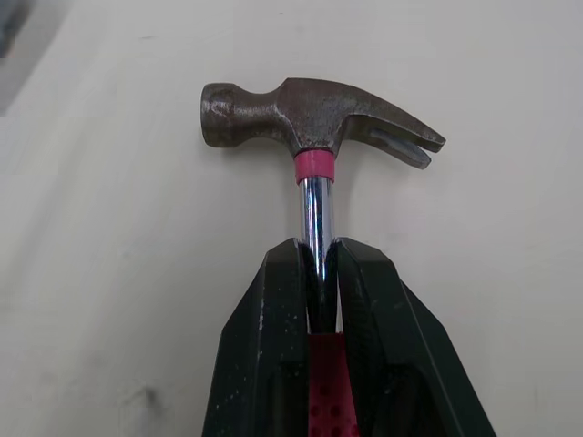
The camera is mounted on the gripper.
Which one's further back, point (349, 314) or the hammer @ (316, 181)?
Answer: The hammer @ (316, 181) is the farther one.
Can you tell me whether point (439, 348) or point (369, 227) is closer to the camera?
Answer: The nearer one is point (439, 348).
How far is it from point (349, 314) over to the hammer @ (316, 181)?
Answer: roughly 4.1 centimeters
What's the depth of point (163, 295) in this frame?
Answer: Depth: 10.6 centimeters.
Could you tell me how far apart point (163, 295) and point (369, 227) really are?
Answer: 6.7 centimeters or so.
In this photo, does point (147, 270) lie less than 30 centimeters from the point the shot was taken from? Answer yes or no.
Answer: yes
